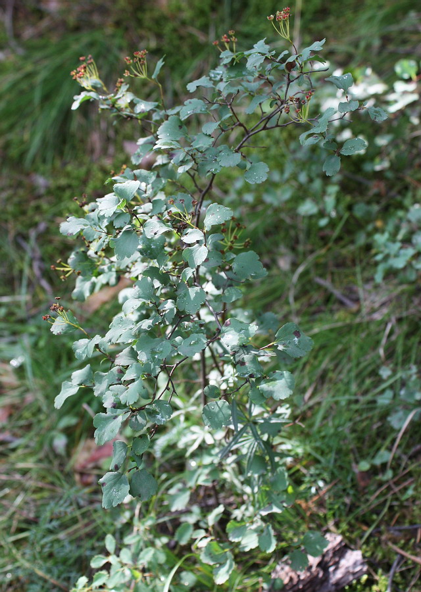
Depth comparison of the spot at (x=410, y=343) and the shrub at (x=195, y=320): the farther is the spot at (x=410, y=343).
Looking through the camera, the green leaf at (x=293, y=341) is about 23 in away.
The estimated depth of the spot at (x=314, y=421) from the camera is 33 in.
